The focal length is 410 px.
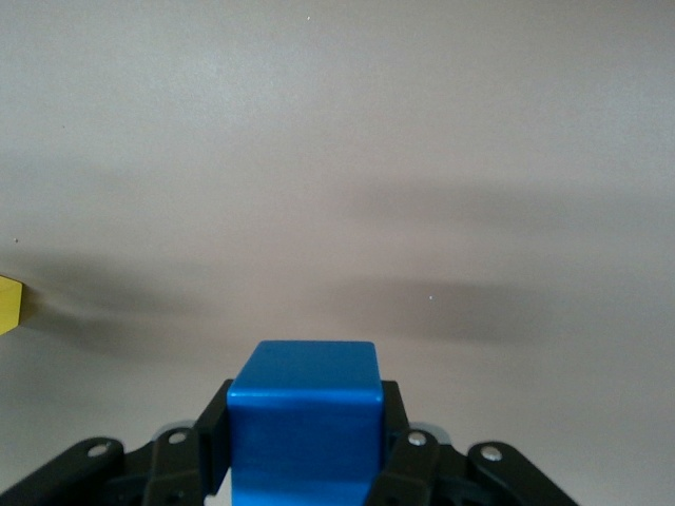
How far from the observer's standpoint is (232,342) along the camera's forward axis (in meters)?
0.392

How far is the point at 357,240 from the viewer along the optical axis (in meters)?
0.355

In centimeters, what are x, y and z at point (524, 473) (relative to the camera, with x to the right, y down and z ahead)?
(4.5, 5.3, 9.8)

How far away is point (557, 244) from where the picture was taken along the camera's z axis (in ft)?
1.125

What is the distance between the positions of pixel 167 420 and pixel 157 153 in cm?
27.3

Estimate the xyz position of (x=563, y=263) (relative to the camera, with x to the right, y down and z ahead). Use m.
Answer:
(0.191, 0.007, 0.347)

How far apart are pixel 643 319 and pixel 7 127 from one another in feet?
1.896

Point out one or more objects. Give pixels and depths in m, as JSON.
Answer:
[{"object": "blue cube", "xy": [304, 423], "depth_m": 0.135}]

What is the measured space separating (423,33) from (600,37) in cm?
13.0

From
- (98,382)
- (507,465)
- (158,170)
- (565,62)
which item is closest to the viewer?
(507,465)

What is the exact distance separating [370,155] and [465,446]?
298mm

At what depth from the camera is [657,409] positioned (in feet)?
1.239

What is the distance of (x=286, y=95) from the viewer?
32.5 cm

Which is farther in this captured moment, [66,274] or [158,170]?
[66,274]

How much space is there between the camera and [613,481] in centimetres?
40.2

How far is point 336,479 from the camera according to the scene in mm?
137

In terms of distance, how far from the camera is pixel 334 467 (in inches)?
5.38

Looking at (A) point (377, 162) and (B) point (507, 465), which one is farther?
(A) point (377, 162)
